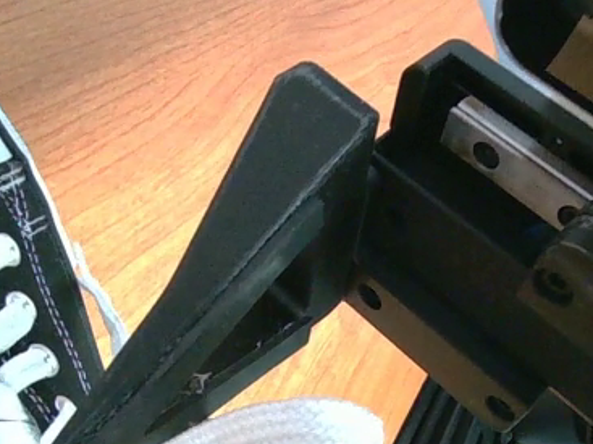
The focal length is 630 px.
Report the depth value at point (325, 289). About 14 centimetres.
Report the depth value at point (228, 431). About 9 centimetres.
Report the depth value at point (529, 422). About 41 centimetres.
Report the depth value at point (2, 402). About 15 centimetres.
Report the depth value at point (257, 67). About 33 centimetres.
